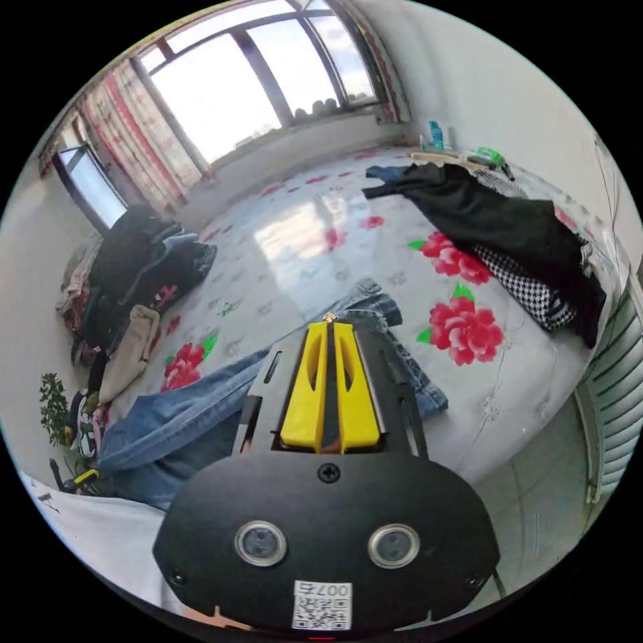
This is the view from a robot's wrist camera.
[request] how far away is the point at <459, 370> from the point at <410, 185>
Answer in mm. Number only.
[reply] 659
[request] what depth is the point at <222, 272> at
Answer in mm. Number only.
[reply] 686
[request] Depth of the point at <410, 185> from the viewer in mm? Number only.
[reply] 532
